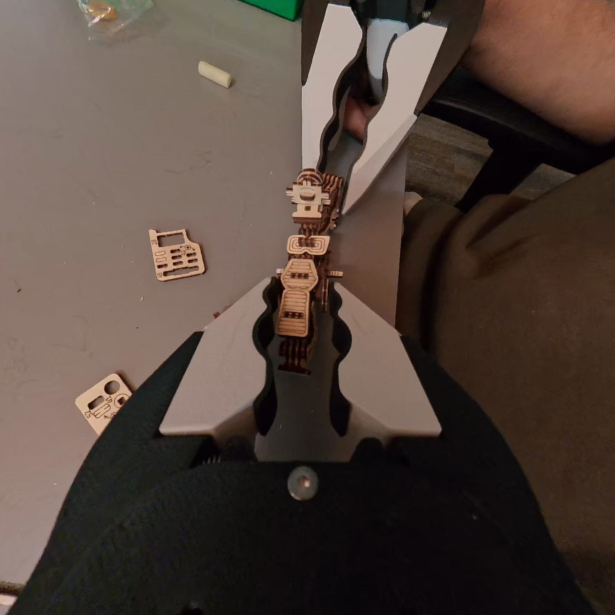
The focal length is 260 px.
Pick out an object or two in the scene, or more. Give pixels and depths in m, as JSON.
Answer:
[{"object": "plastic bag", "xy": [106, 16], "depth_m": 0.215}, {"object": "white stub", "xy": [214, 74], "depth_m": 0.214}]

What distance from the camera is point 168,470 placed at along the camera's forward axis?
0.182 ft

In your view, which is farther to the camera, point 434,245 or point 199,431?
point 434,245

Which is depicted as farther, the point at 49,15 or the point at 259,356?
the point at 49,15

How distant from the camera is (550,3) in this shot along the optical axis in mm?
194

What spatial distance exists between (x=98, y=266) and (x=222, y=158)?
116 mm

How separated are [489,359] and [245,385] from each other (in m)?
0.164

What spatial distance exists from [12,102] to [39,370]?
0.192 meters

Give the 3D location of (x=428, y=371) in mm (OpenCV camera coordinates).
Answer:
(38, 20, 80)

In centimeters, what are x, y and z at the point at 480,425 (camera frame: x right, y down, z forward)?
(4.4, 3.0, 6.5)

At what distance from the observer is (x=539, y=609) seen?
0.121ft

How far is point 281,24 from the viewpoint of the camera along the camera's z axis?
0.262 metres

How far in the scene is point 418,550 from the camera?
42 millimetres

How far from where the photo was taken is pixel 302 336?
11.9 centimetres

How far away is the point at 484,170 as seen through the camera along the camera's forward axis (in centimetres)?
33.2

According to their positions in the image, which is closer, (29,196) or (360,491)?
(360,491)

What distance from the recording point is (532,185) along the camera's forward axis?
51.40 inches

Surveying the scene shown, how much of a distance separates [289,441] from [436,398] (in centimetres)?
10.3
